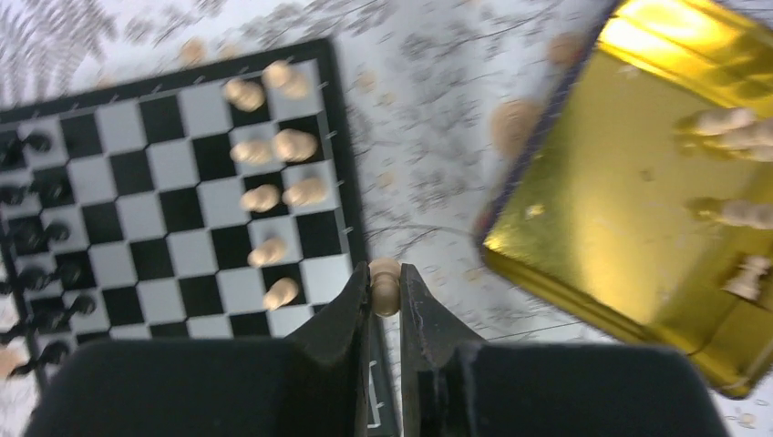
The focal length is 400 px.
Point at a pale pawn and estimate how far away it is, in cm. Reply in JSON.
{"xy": [283, 291], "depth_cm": 26.6}
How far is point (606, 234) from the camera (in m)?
0.26
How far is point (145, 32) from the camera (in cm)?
27.9
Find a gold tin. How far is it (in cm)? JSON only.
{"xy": [602, 240], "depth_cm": 25.7}
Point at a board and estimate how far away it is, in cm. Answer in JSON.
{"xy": [159, 243], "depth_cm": 28.1}
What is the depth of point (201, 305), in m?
0.28
